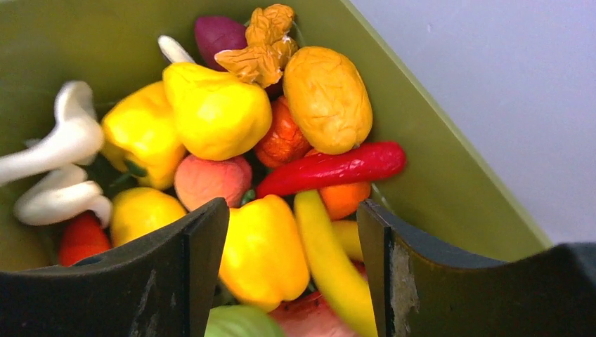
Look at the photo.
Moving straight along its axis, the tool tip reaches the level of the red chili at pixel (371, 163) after 0.070 m.
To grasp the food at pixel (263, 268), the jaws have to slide left.
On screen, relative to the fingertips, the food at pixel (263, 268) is lower.
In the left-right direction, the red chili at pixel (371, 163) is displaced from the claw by 0.057 m to the right.
